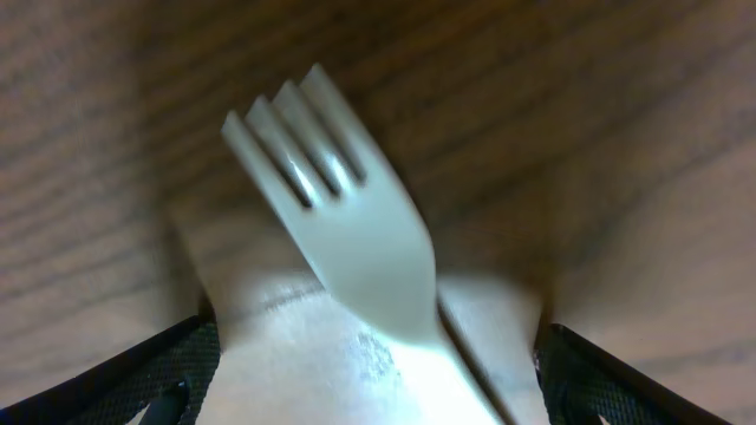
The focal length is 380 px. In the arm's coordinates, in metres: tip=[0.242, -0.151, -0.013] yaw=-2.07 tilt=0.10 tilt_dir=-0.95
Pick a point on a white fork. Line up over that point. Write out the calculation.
White fork: at (300, 141)
Spot straight below the gripper: (373, 342)
Error right in the picture ≈ -0.014 m
Error up in the picture ≈ 0.051 m
Picture right, in the arm's axes = (cos(yaw), sin(yaw)) = (cos(-2.07), sin(-2.07)) = (-0.479, -0.878)
Picture up, in the arm's axes = (-sin(yaw), cos(yaw)) = (0.878, -0.479)
Move = error right × picture right + error up × picture up = -0.014 × (-0.479, -0.878) + 0.051 × (0.878, -0.479) = (0.051, -0.012) m
Target = tip + move = (0.242, -0.151) + (0.051, -0.012) = (0.293, -0.163) m
Distance to move = √(0.051² + (-0.012)²) = 0.052 m
Lined up before moving (within 0.02 m)? 0.052 ≥ 0.02, so no
